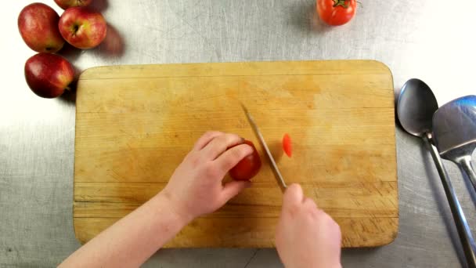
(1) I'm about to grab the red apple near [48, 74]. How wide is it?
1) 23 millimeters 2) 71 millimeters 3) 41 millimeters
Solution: 2) 71 millimeters
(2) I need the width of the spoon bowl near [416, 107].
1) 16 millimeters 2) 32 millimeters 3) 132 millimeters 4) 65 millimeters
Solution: 4) 65 millimeters
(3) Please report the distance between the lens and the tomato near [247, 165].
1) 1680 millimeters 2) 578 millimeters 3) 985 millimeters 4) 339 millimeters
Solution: 2) 578 millimeters
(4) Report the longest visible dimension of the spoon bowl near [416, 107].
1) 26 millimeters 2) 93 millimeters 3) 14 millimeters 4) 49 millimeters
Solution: 2) 93 millimeters
